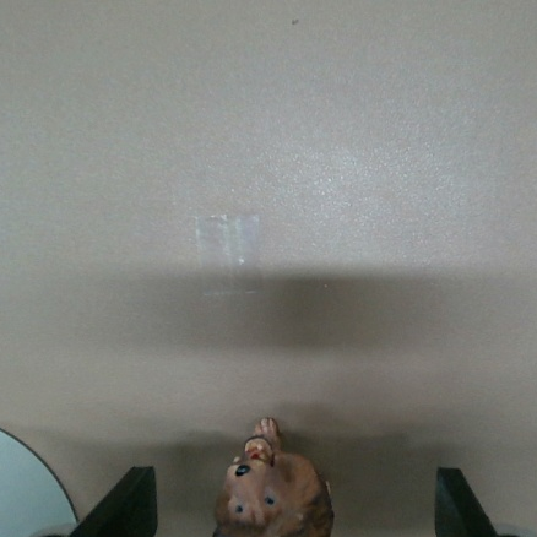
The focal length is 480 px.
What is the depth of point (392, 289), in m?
0.184
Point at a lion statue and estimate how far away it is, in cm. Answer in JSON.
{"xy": [271, 514], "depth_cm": 12.4}
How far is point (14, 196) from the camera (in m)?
0.181
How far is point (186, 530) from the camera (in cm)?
19.8
